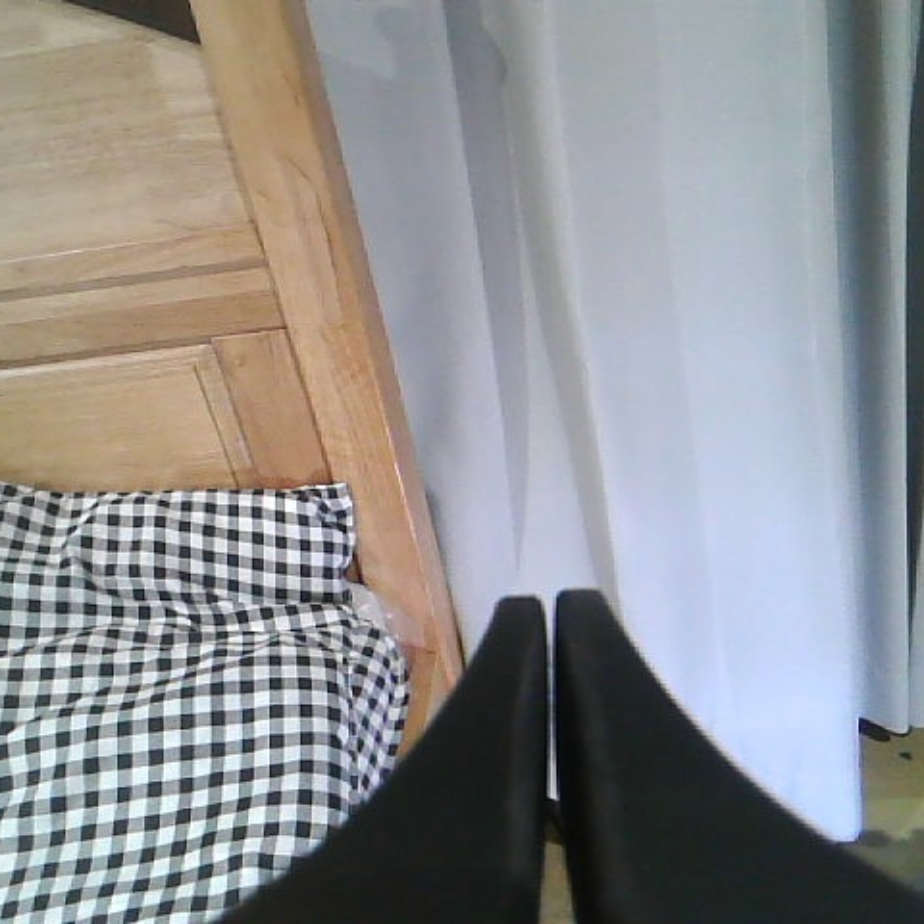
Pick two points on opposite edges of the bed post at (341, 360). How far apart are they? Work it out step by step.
Physical span ≈ 7.5 cm
Opposite edges: (301, 370), (387, 349)
Span in the image = sqrt((387 - 301)^2 + (370 - 349)^2) = 89 px
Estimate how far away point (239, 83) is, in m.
0.678
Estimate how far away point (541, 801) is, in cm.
7.9
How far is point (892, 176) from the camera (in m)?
0.872
